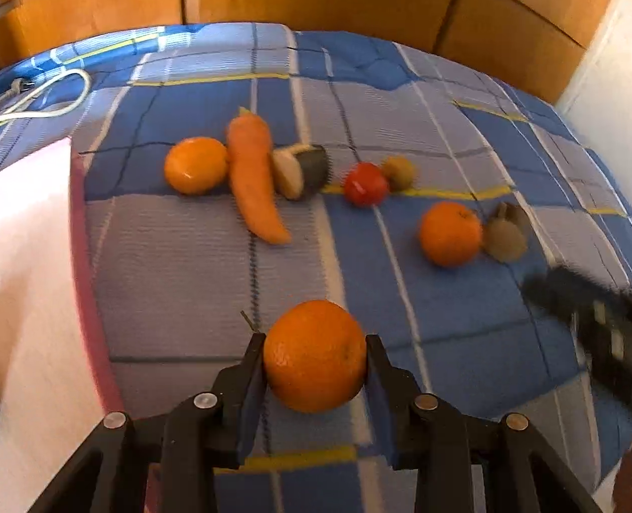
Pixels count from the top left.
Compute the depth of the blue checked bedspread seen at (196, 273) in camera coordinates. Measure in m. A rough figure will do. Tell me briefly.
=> The blue checked bedspread seen at (196, 273) sits 0.15m from the camera.
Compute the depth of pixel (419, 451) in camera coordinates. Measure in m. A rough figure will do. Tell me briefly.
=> Pixel (419, 451) sits 0.06m from the camera.
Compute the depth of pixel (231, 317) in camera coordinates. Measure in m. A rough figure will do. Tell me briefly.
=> Pixel (231, 317) sits 0.14m from the camera.
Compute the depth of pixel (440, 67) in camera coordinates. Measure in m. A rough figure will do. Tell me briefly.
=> Pixel (440, 67) sits 0.35m from the camera.
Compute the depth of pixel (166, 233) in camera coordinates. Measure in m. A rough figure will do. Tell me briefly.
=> Pixel (166, 233) sits 0.16m from the camera.
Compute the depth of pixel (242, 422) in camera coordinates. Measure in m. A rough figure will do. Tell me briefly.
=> Pixel (242, 422) sits 0.07m from the camera.
